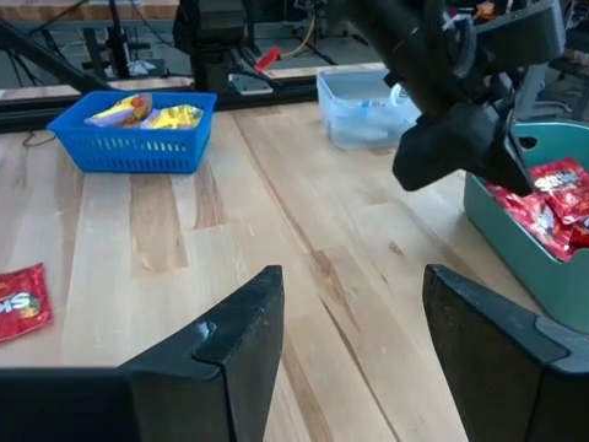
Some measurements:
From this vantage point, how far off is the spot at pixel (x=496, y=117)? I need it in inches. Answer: 10.8 in
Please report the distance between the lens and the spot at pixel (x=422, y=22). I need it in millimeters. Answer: 265 mm
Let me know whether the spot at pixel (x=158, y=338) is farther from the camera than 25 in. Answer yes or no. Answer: No
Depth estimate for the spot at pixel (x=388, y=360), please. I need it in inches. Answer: 10.1 in
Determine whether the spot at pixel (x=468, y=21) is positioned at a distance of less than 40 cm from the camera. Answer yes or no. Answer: Yes
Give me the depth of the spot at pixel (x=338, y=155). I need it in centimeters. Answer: 49.3 cm
